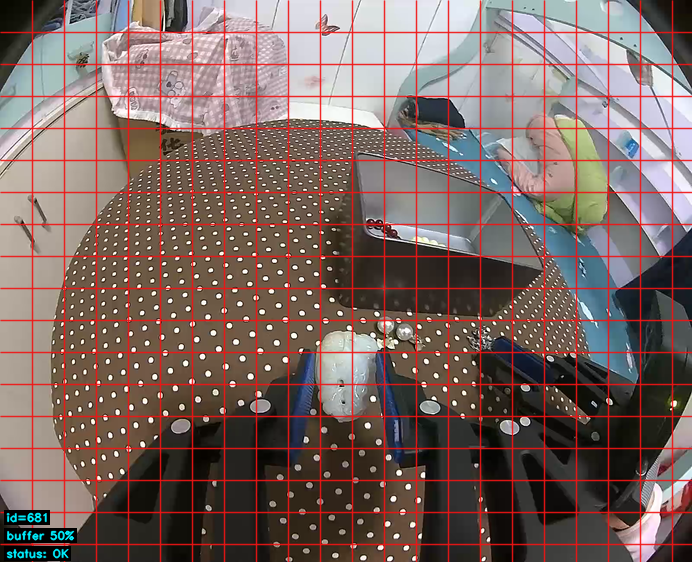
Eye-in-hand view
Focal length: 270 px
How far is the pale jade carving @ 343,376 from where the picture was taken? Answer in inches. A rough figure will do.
5 in
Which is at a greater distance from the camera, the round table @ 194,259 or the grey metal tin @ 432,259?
the round table
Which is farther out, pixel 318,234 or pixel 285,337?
pixel 318,234
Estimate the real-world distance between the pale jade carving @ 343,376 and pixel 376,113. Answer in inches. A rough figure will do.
66 in
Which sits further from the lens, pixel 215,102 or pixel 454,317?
pixel 215,102
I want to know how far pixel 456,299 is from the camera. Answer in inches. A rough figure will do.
7 in
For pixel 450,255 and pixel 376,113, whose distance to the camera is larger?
pixel 376,113
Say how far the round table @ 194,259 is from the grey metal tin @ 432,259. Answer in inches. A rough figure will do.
7 in
